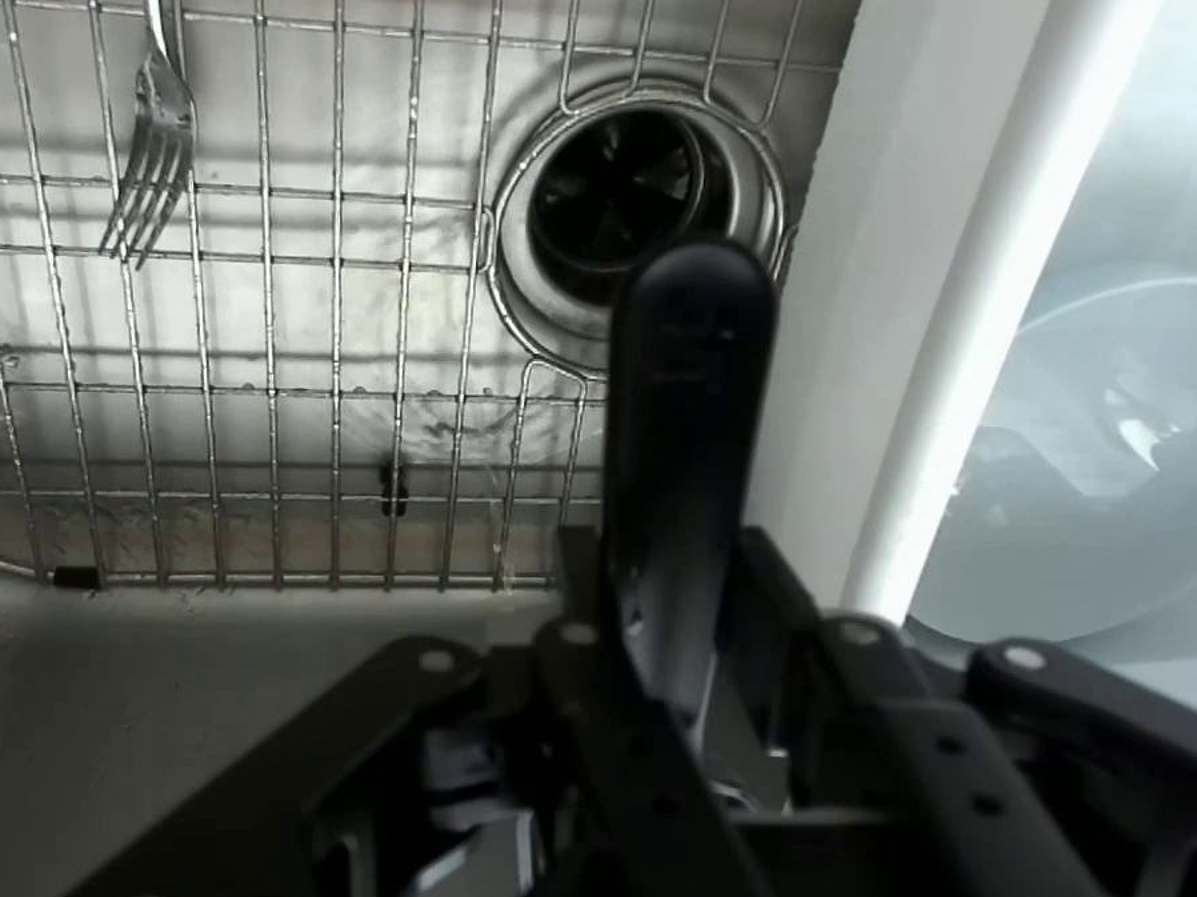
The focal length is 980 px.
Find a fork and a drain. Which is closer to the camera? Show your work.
Fork: at (157, 147), depth ≈ 35.8 cm
Drain: at (619, 187), depth ≈ 42.2 cm
Compare the depths: 35.8 < 42.2
Closer: fork
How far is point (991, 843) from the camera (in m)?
0.082
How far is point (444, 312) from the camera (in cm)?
42.0
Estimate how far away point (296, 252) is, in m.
0.393
